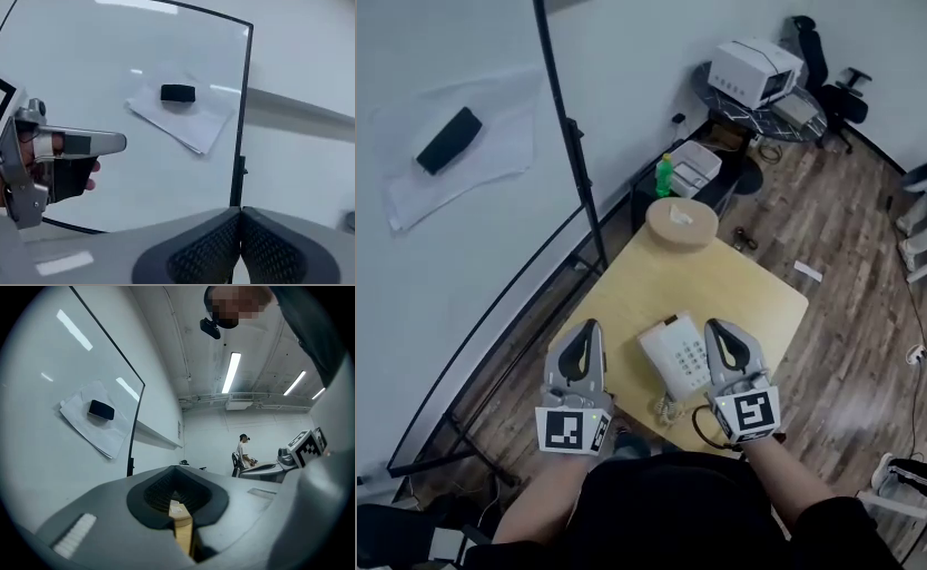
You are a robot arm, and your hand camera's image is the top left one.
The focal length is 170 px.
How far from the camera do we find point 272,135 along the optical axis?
0.90 meters

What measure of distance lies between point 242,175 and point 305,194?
71.0cm

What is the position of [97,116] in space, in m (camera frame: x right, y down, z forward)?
(-0.273, -0.081, 0.598)

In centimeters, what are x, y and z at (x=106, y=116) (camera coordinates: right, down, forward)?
(-24.0, -8.1, 59.6)

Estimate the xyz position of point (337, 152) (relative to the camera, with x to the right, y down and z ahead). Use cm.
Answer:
(115.9, 10.5, 88.7)

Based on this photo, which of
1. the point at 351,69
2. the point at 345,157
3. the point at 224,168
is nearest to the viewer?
the point at 224,168

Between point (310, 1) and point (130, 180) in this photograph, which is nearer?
point (130, 180)

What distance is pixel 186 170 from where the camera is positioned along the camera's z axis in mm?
586

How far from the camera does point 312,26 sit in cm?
76.2

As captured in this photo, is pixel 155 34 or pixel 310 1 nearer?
pixel 155 34

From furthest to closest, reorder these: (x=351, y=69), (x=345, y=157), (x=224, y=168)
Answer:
(x=345, y=157), (x=351, y=69), (x=224, y=168)

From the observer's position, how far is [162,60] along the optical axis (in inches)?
23.52

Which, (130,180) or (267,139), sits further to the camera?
(267,139)

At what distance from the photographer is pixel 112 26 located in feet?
2.00

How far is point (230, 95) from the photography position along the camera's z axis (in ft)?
1.93

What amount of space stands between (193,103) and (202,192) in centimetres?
30.5

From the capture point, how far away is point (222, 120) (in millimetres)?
586

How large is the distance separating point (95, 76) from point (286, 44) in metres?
0.98

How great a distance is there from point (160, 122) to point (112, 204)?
31.8 cm

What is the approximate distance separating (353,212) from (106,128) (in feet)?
5.61

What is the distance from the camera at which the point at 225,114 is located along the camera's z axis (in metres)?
0.59

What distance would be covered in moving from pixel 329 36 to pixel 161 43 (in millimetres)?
1197

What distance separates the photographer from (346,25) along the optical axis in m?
0.76
